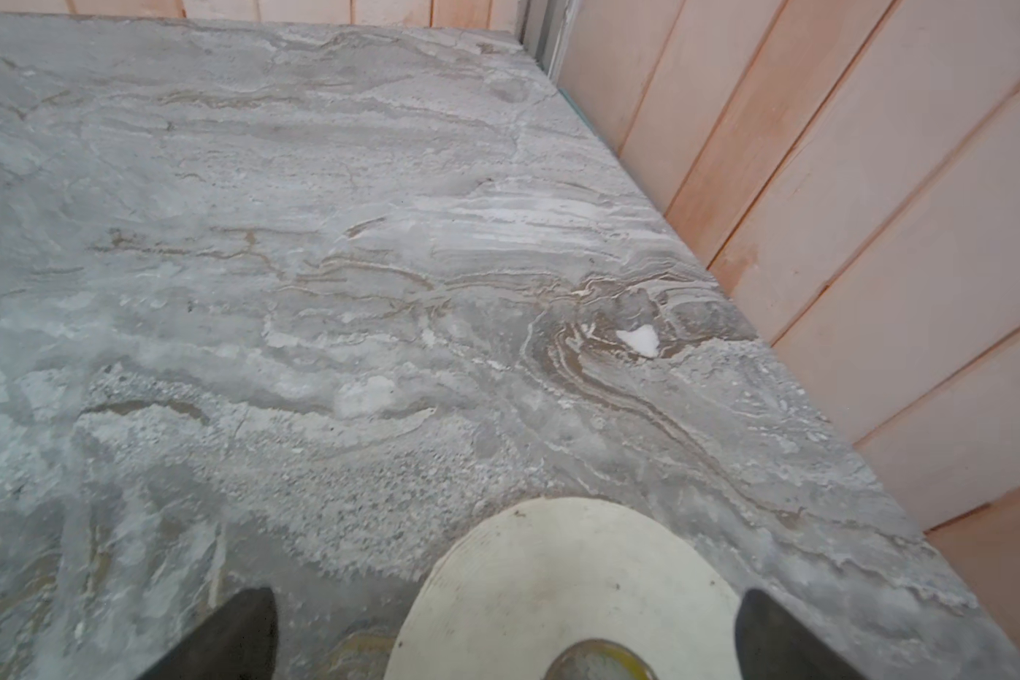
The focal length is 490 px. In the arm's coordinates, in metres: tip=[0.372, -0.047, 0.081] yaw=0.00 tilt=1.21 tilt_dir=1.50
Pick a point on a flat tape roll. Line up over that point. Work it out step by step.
Flat tape roll: at (514, 586)
Going straight down, the gripper lands at: (474, 675)
Offset right in the picture ≈ 0.012 m
Offset up in the picture ≈ 0.022 m
Picture right, in the arm's axes = (cos(yaw), sin(yaw)) = (cos(0.00), sin(0.00)) = (1.000, 0.000)
Picture up, in the arm's axes = (-sin(yaw), cos(yaw)) = (0.000, 1.000)
Move = offset right · picture right + offset up · picture up = 0.012 · (1.000, 0.000) + 0.022 · (0.000, 1.000) = (0.012, 0.022) m
Goal = tip + move = (0.372, -0.047) + (0.012, 0.022) = (0.384, -0.025) m
Distance to move = √(0.012² + 0.022²) = 0.025 m
Lined up already (within 0.02 m)? 0.025 ≥ 0.02, so no
